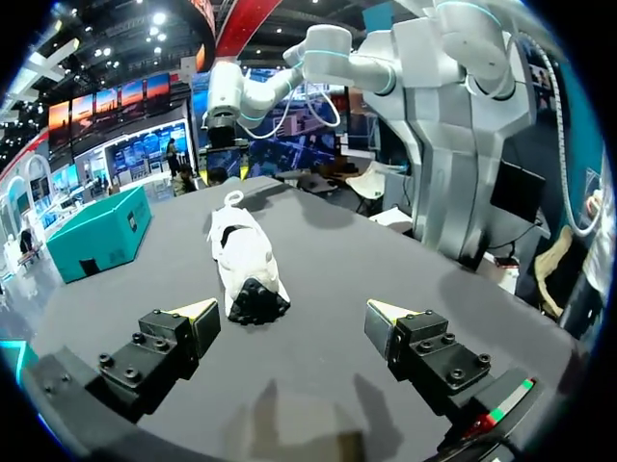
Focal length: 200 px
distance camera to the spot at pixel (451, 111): 35.4 cm.
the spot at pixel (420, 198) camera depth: 70.0 cm.
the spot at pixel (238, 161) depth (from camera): 48.2 cm.
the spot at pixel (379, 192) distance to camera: 208.1 cm.
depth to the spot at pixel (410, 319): 7.3 cm.
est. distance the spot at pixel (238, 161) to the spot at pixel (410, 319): 50.3 cm.
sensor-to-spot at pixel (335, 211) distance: 58.3 cm.
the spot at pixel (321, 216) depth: 56.3 cm.
